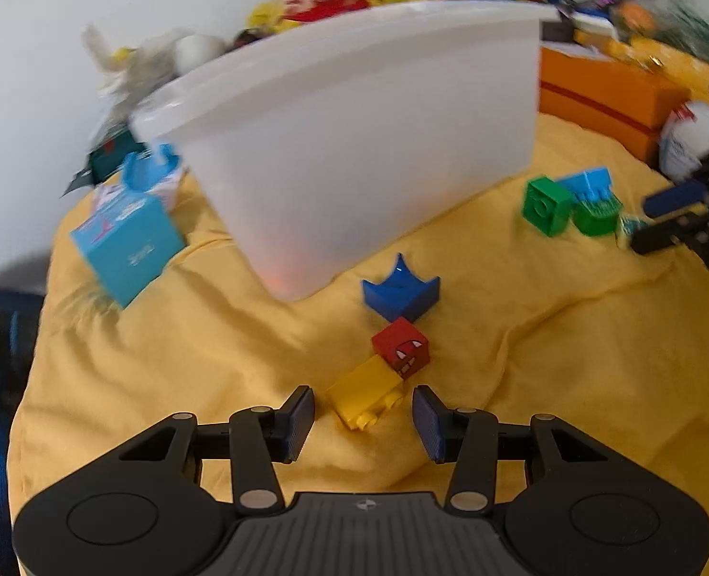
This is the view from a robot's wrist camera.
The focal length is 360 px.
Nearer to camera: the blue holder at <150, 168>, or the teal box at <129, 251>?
blue holder
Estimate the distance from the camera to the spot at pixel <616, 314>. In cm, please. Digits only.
15.9
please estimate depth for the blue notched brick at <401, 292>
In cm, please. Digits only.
18.5
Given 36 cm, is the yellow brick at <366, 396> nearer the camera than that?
Yes.
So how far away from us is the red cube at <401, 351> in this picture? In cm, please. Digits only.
15.7
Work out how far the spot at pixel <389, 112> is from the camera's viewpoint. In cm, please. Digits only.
16.4
